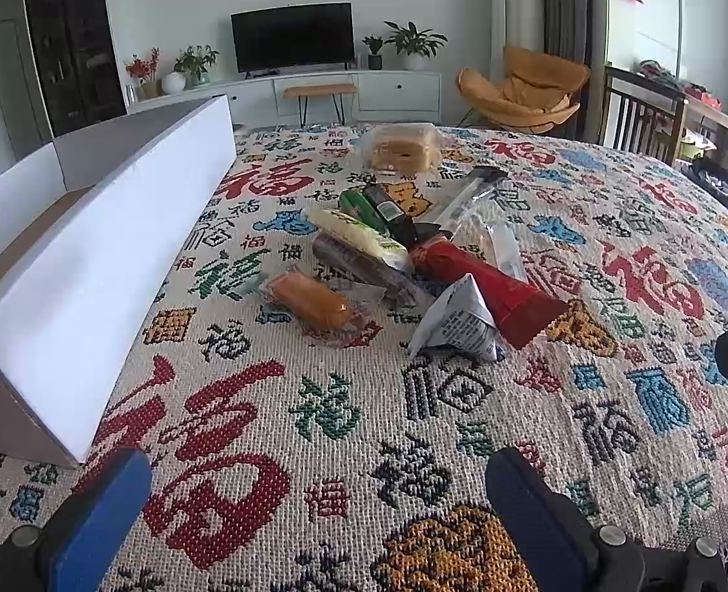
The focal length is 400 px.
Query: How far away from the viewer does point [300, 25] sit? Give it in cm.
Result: 237.9 centimeters
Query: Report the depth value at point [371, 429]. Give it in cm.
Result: 18.9 centimeters
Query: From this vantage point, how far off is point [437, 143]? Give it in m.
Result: 0.463 meters
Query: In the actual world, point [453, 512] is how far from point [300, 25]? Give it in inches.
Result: 121.3 inches
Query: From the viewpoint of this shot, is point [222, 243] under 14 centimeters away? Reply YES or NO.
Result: NO
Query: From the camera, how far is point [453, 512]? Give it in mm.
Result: 154 millimeters
